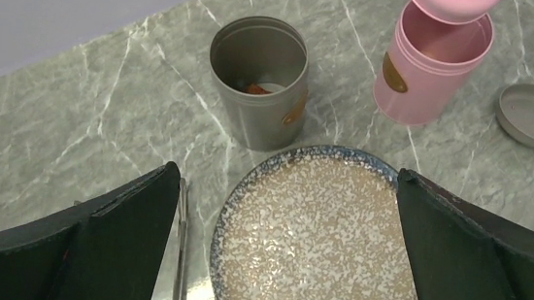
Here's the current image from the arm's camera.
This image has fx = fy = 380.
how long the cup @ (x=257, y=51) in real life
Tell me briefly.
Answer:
It's 17.1cm long.
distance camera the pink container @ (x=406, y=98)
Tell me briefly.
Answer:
It's about 48.1cm away.
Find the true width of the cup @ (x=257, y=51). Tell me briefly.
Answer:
9.6cm or so.
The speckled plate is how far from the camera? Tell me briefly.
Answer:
The camera is 44.8cm from the speckled plate.
